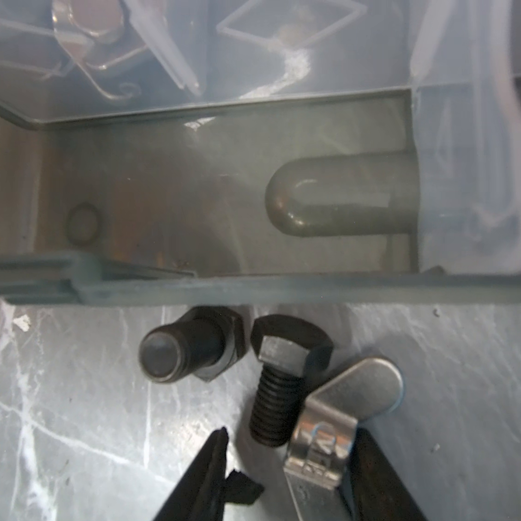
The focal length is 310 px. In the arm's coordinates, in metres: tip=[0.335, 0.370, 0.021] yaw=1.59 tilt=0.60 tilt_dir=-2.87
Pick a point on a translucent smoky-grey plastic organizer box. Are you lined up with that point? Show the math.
Translucent smoky-grey plastic organizer box: at (125, 152)
Where the gripper would land if lowered straight down: (285, 445)
Error right in the image ≈ -0.062 m
Error up in the image ≈ 0.094 m
Image right, in the arm's axes = (cos(yaw), sin(yaw)) = (cos(1.59), sin(1.59)) = (-0.019, 1.000)
Image up, in the arm's axes = (-sin(yaw), cos(yaw)) = (-1.000, -0.019)
Move = error right × image right + error up × image up = -0.062 × (-0.019, 1.000) + 0.094 × (-1.000, -0.019) = (-0.093, -0.064) m
Target = tip + move = (0.335, 0.370) + (-0.093, -0.064) = (0.242, 0.306) m
Distance to move = √((-0.093)² + (-0.064)²) = 0.113 m
Lined up (within 0.02 m)? 0.113 ≥ 0.02, so no
